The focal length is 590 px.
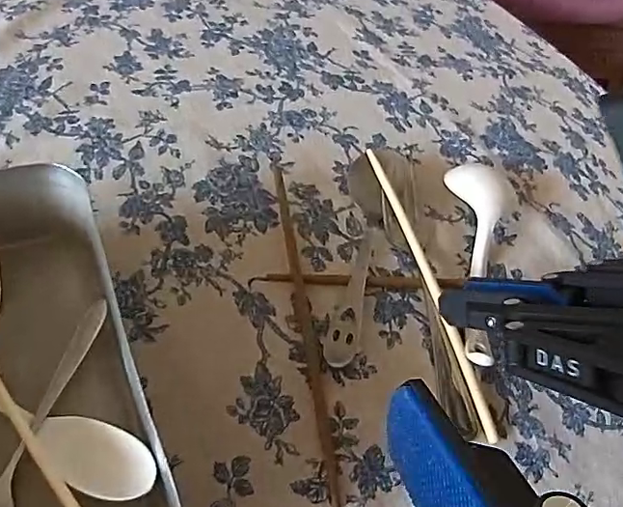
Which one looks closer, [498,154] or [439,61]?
[498,154]

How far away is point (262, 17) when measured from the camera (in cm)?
53.1

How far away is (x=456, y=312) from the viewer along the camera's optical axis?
28.2 centimetres

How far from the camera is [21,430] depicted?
0.217m

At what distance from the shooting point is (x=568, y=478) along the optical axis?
264mm

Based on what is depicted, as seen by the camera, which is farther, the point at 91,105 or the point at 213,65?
the point at 213,65

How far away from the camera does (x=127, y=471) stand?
8.40 inches

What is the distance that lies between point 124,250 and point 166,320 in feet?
0.174

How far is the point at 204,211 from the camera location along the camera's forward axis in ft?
1.130

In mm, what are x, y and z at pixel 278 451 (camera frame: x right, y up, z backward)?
(-12, -87, -252)

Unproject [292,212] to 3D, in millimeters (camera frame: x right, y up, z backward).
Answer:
(-11, 24, -357)

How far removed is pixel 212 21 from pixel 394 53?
0.558ft

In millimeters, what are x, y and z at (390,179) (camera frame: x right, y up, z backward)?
(49, 45, -365)

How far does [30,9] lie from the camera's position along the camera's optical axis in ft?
1.622

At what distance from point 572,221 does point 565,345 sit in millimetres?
238

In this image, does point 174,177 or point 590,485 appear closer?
point 590,485

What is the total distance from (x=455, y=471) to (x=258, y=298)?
219 millimetres

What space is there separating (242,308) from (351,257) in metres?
0.073

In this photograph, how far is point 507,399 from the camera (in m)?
0.291

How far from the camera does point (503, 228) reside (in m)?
0.379

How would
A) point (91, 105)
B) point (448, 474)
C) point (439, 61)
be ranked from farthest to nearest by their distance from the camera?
point (439, 61) > point (91, 105) > point (448, 474)

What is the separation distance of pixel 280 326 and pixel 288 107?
0.642 feet

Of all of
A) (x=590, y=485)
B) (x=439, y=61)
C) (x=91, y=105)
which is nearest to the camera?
(x=590, y=485)
